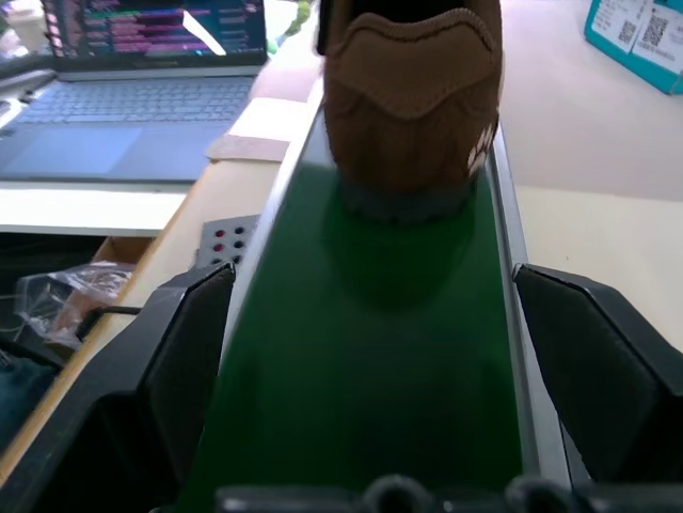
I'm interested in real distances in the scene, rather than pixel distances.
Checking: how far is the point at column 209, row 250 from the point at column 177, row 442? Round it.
Approximately 14 cm
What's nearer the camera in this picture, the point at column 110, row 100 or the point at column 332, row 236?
The point at column 332, row 236
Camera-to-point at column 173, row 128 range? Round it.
Approximately 50 cm
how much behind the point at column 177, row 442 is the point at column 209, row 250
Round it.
Approximately 14 cm
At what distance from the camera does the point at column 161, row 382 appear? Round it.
Approximately 6 cm
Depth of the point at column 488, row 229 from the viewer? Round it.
Approximately 15 cm
